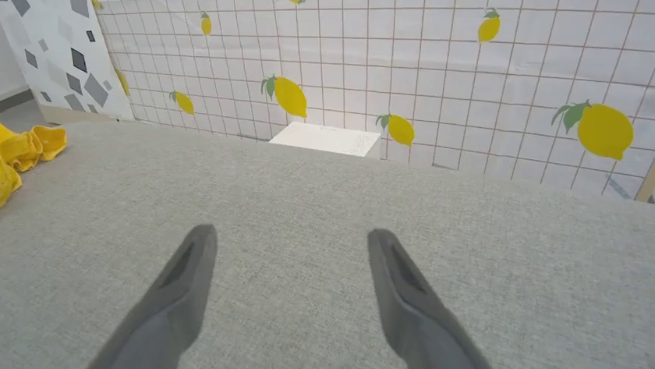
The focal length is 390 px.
Query: Between the point at (554, 54) and the point at (223, 319), how far is it? Report lengths in mm. Digits only.
Result: 682
Query: How far into the scene is the point at (223, 319), counting from the camera? Report lengths in mm. Digits only.
Result: 169
Query: Can you estimate how far the point at (572, 281) is from the point at (559, 54)? Report lengths in mm. Digits only.
Result: 576
